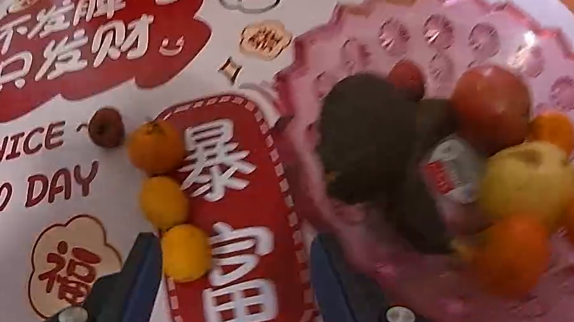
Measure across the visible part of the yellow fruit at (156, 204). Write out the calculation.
Physical span ≈ 3.0 cm
Edges: (142, 212), (182, 192)
Span in pixels = √((182 − 142)² + (212 − 192)²) = 45 px
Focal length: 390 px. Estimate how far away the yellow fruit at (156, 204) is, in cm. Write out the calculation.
Depth = focal length × physical span / span in pixels = 390 × 3.0 / 45 = 26.0 cm
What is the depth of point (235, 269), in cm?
23.7
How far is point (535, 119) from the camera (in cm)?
21.5
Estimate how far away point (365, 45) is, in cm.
27.4
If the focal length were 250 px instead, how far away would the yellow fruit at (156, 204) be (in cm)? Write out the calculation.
Depth = focal length × physical span / span in pixels = 250 × 3.0 / 45 = 16.7 cm
